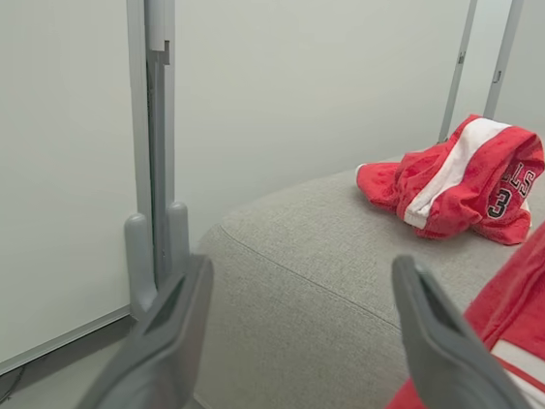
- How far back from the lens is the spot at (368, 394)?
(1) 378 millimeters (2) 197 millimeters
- 1
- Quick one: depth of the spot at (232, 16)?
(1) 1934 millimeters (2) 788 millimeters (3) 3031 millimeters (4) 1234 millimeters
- 2
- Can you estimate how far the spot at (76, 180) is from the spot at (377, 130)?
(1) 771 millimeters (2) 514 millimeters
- 1
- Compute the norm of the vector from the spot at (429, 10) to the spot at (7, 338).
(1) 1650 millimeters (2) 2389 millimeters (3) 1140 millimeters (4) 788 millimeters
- 3
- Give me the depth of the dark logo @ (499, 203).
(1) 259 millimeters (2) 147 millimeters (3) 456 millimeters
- 3
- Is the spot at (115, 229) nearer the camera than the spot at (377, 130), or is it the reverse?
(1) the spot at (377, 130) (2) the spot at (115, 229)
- 2
